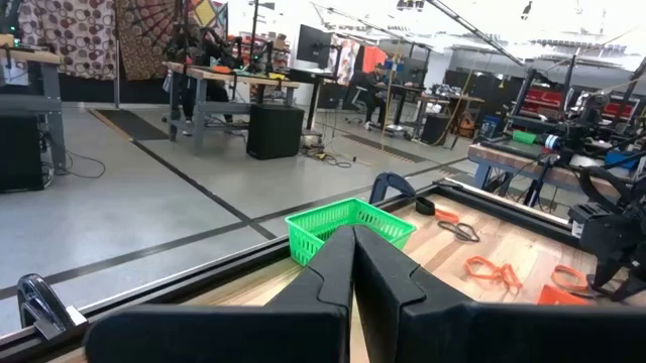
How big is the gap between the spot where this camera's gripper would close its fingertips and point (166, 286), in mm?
276

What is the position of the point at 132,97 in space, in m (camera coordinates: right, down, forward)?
(-2.696, -1.221, 4.548)

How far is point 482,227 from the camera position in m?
0.65

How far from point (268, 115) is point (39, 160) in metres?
1.97

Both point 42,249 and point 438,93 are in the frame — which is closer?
point 42,249

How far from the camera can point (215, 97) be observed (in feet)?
13.04

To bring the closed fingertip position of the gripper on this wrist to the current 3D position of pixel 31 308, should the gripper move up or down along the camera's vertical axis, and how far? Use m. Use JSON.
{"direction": "down", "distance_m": 0.077}

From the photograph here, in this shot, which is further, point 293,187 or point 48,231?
point 293,187

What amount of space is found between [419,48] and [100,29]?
429.2cm

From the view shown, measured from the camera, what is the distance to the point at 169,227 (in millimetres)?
2063

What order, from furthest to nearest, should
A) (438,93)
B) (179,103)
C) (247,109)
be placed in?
(438,93) → (179,103) → (247,109)

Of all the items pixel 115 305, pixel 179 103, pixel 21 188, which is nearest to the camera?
pixel 115 305

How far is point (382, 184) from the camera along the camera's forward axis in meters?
0.73

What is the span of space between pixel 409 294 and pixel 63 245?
218.9 centimetres

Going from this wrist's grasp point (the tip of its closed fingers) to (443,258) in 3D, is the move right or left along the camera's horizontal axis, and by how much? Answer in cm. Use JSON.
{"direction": "right", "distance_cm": 17.1}

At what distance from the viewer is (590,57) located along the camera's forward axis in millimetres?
3960

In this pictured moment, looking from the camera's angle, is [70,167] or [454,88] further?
[454,88]

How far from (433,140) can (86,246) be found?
488.4 centimetres

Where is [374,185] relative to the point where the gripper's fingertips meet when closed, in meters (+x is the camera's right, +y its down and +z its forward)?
(0.103, -0.017, 0.633)

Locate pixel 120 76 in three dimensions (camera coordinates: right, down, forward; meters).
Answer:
(-2.702, -1.431, 4.281)

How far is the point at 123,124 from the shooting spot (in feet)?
12.99

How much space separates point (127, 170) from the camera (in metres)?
2.75

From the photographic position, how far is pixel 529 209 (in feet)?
2.50

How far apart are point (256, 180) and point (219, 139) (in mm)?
1370

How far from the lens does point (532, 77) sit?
2.50 metres

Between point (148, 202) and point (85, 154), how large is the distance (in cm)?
114.2

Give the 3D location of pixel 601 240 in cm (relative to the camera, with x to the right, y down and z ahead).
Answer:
(35.7, 7.3, 41.8)
